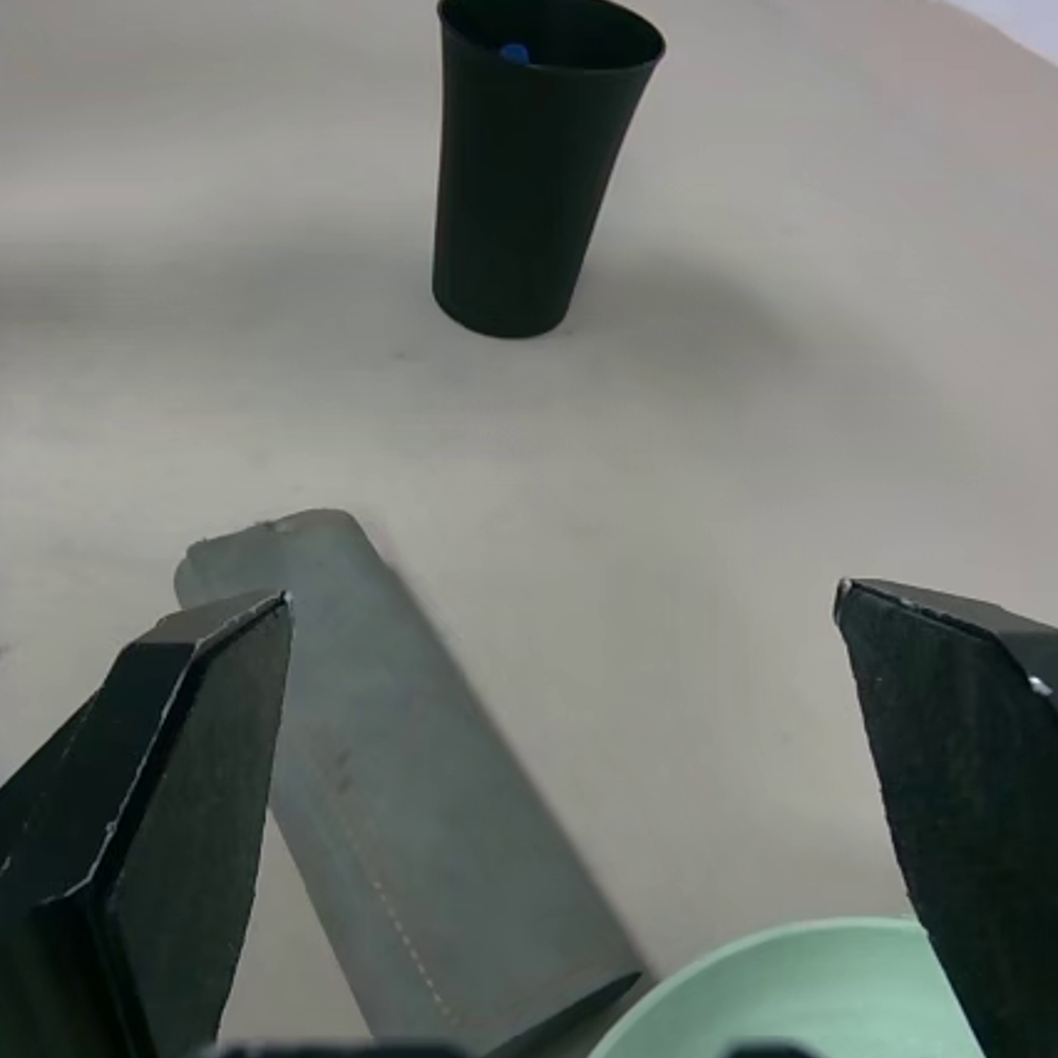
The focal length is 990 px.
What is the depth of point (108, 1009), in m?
0.062
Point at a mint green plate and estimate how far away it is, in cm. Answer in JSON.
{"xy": [853, 992], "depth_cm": 22.0}
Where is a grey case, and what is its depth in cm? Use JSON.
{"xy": [473, 930], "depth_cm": 22.2}
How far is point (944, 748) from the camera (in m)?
0.083
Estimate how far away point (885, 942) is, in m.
0.225
